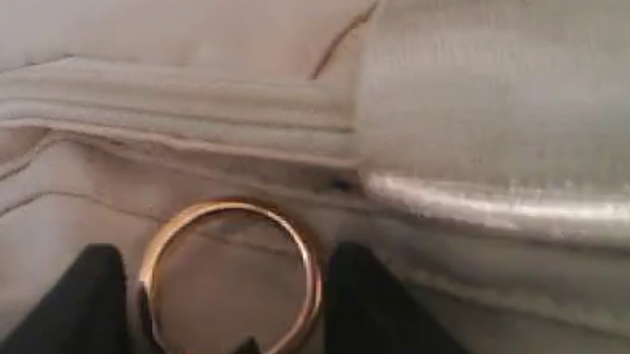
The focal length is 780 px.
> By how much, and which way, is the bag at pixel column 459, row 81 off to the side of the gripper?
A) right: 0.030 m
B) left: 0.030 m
A
